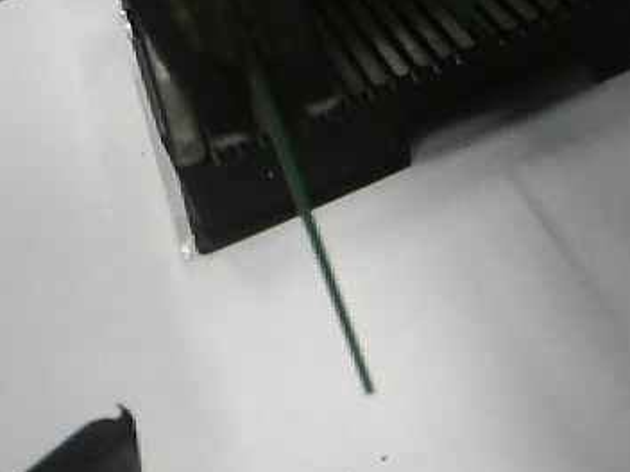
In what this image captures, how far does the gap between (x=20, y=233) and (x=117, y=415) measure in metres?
0.12

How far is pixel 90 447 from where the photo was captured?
105 mm

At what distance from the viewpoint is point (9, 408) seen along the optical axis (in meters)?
0.33

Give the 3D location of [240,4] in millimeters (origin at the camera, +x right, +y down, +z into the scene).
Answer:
(-9, -28, 108)

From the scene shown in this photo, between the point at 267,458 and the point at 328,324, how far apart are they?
2.09 inches

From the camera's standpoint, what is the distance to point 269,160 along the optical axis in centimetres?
34.3

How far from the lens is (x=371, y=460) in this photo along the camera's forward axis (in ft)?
0.92

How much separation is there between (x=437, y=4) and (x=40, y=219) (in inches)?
7.67

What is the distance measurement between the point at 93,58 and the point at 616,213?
284mm

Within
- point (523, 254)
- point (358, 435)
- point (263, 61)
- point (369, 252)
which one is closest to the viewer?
point (263, 61)

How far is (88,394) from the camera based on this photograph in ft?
1.08

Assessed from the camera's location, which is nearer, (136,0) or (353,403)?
(136,0)

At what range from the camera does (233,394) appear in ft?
1.02

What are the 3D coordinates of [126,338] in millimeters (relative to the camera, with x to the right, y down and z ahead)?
(-70, 39, 340)

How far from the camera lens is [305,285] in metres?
0.33

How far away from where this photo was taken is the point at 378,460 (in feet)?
0.92

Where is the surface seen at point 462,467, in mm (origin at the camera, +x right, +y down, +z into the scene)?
(46, 71, 270)

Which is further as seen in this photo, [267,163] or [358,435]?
[267,163]

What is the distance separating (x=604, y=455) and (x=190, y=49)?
197mm

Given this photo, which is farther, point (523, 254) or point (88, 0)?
point (88, 0)

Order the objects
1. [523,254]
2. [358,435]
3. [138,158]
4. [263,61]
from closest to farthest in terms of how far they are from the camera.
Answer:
[263,61]
[358,435]
[523,254]
[138,158]

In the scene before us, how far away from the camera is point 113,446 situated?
10.7 centimetres

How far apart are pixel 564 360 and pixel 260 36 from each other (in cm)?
20.6
